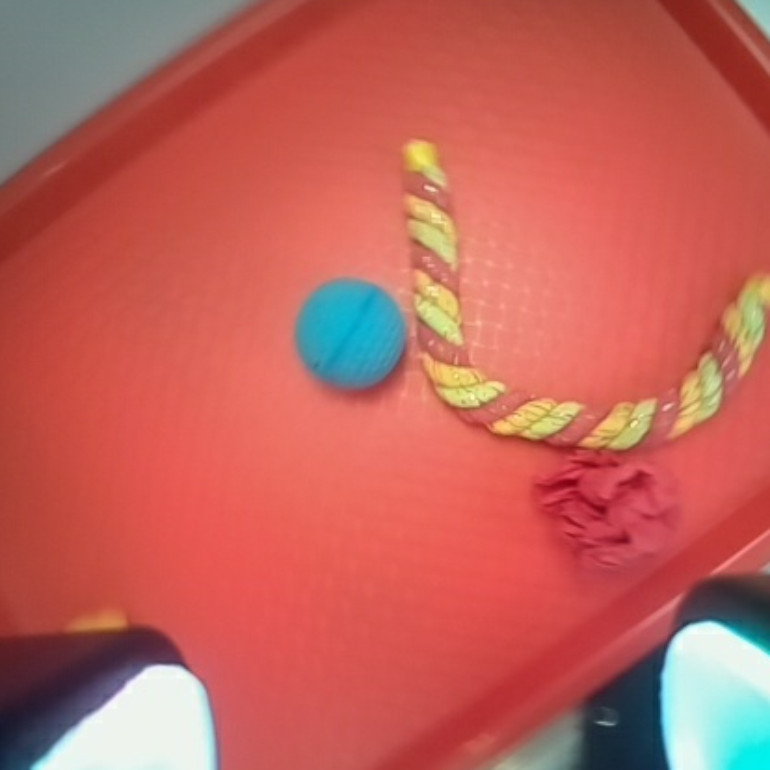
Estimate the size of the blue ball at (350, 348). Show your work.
Physical size: about 3.8 cm
Opposite edges: (350, 279), (350, 389)
Size in the image = 389 - 279 = 110 px
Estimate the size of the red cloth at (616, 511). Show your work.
Physical size: about 4.4 cm
Opposite edges: (576, 454), (650, 559)
Size in the image = sqrt((650 - 576)^2 + (559 - 454)^2) = 128 px
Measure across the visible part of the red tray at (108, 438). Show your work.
Physical size: about 29.3 cm
Opposite edges: (170, 66), (614, 672)
Size in the image = sqrt((614 - 170)^2 + (672 - 66)^2) = 751 px
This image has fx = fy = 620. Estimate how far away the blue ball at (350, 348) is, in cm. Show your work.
Depth = focal length * physical size / size in the image = 620 * 3.8 / 110 = 21.4 cm
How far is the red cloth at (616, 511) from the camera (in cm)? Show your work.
Depth = focal length * physical size / size in the image = 620 * 4.4 / 128 = 21.3 cm
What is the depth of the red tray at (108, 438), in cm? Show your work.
Depth = focal length * physical size / size in the image = 620 * 29.3 / 751 = 24.2 cm
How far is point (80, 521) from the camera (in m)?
0.240
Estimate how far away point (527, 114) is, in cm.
24.6
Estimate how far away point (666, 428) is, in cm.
22.7
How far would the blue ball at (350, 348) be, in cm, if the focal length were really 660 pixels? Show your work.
Depth = focal length * physical size / size in the image = 660 * 3.8 / 110 = 22.8 cm
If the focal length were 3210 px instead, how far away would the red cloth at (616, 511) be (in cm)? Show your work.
Depth = focal length * physical size / size in the image = 3210 * 4.4 / 128 = 110.3 cm
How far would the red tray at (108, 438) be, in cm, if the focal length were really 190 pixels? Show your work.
Depth = focal length * physical size / size in the image = 190 * 29.3 / 751 = 7.4 cm
